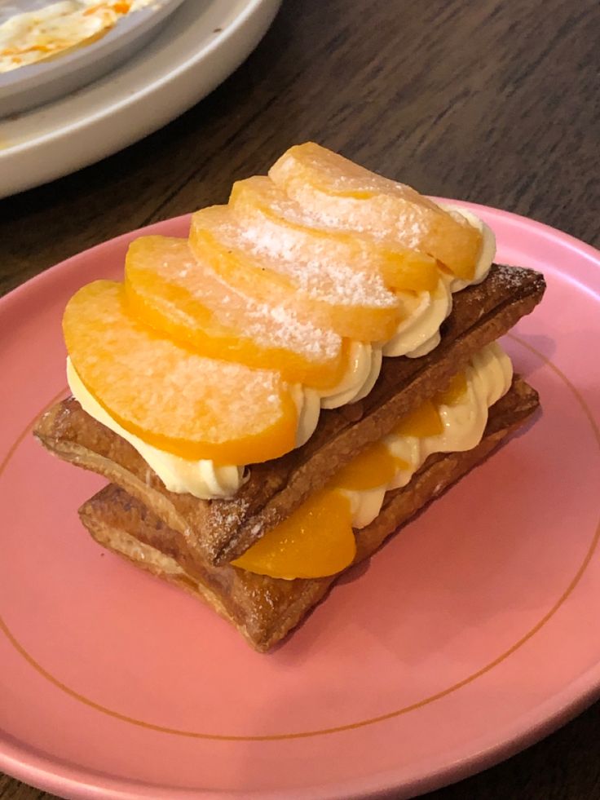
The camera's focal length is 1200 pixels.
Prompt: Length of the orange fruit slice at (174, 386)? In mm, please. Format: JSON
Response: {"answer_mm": 59}

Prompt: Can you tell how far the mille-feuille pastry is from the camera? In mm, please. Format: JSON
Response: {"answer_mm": 273}

